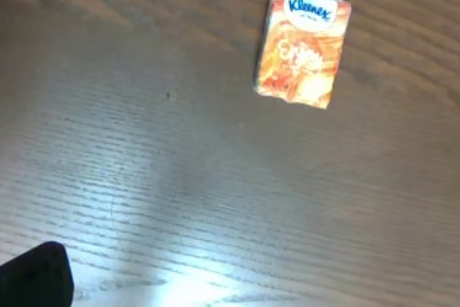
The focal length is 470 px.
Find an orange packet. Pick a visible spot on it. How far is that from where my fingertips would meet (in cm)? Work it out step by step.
Where the fingertips would meet: at (292, 271), depth ≈ 9.5 cm
Orange packet: at (307, 15), depth ≈ 31.0 cm
Forward = object depth - fingertip depth = 31.0 - 9.5 = 21.5 cm
Right of the fingertips ≈ 0.8 cm
Down from the fingertips ≈ -9.2 cm
Total distance = √(forward² + right² + down²) = √(21.5² + 0.8² + (-9.2)²) = 23.4 cm
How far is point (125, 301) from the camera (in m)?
0.35
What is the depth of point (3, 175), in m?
0.32
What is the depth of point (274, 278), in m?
0.37
